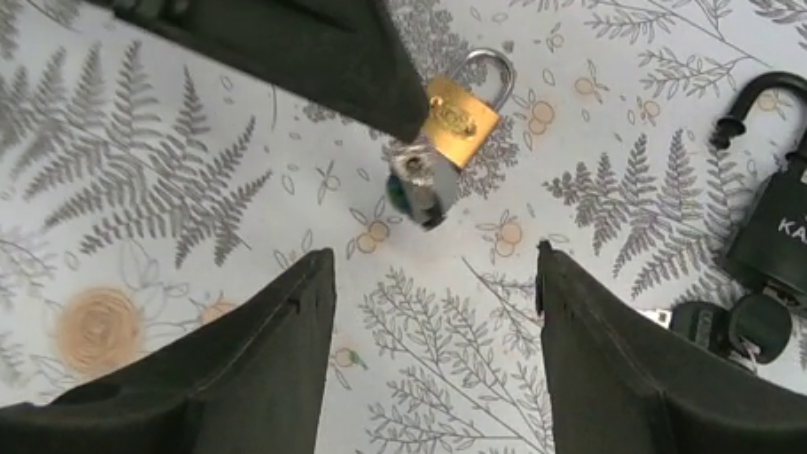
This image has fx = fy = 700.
Someone who gets it wrong says the black padlock near [800, 242] is on which side of the gripper in the camera view, left or right?
[A] right
[B] left
[B]
To stack the small brass padlock near [463, 114] on top of the black padlock near [800, 242], which way across the picture must the small brass padlock near [463, 114] be moved, left or right?
[A] left
[B] right
[B]
